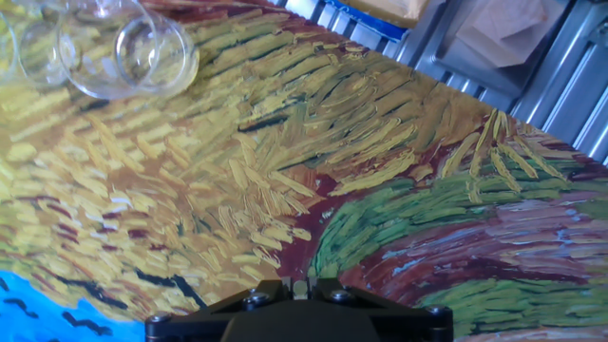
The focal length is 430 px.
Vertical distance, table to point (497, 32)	0.088 metres
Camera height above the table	0.491 metres
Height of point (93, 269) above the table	0.000 metres
